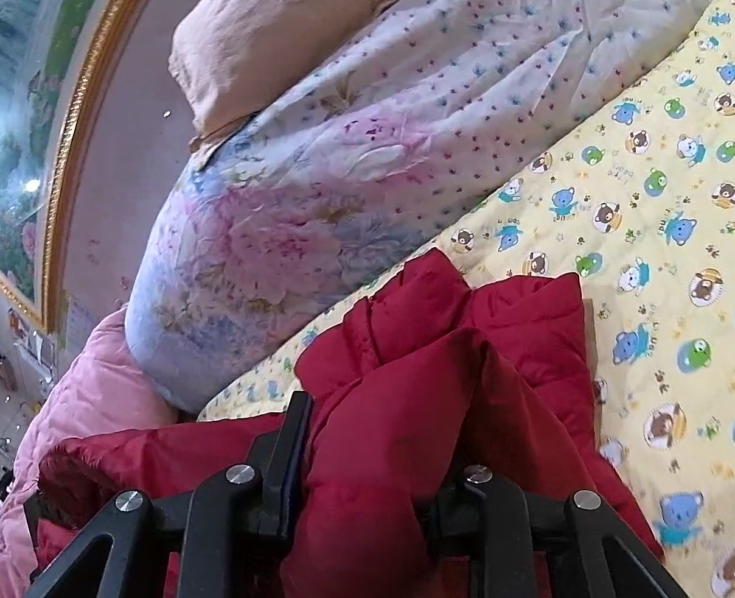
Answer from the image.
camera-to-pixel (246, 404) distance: 687 mm
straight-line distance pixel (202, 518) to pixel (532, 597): 63 mm
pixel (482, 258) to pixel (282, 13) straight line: 383 mm
